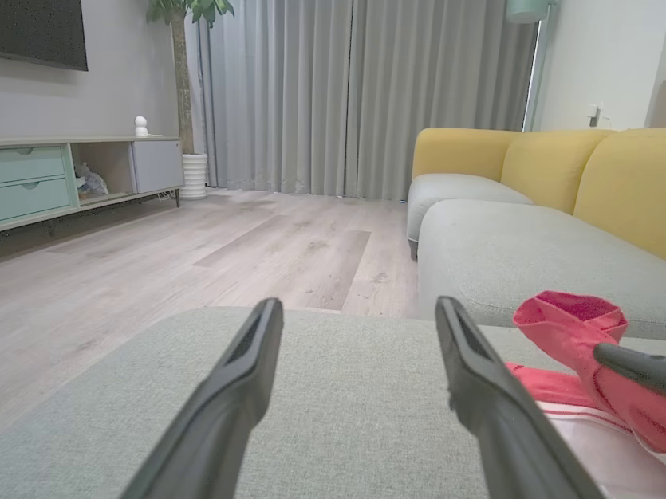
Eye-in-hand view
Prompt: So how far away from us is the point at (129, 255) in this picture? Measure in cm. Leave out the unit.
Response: 187.1

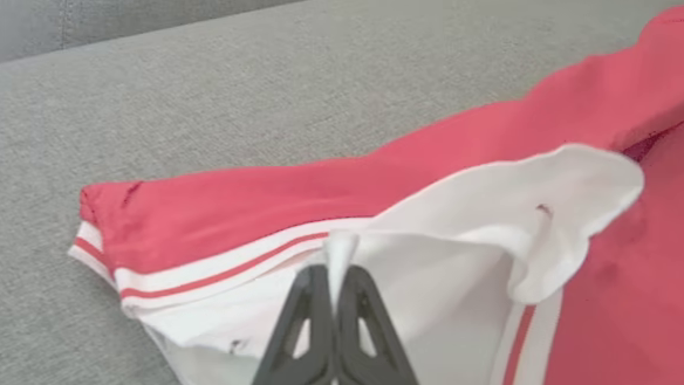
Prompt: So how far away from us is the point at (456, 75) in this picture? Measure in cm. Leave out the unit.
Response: 34.3

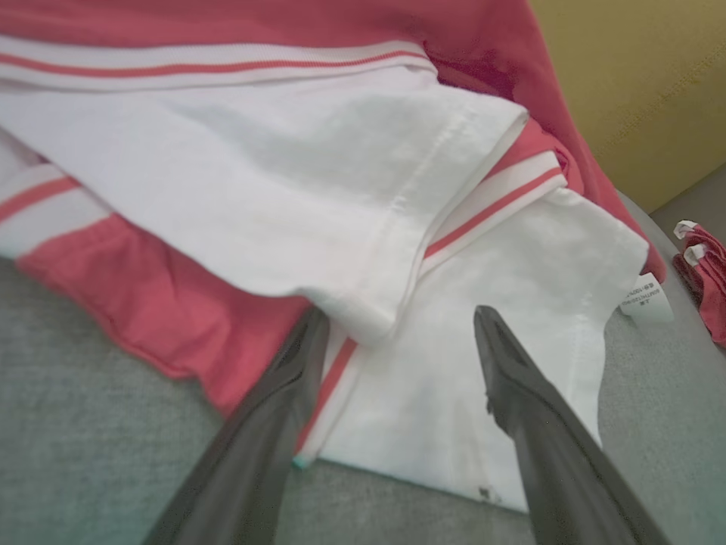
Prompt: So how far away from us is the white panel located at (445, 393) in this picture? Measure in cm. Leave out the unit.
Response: 11.4

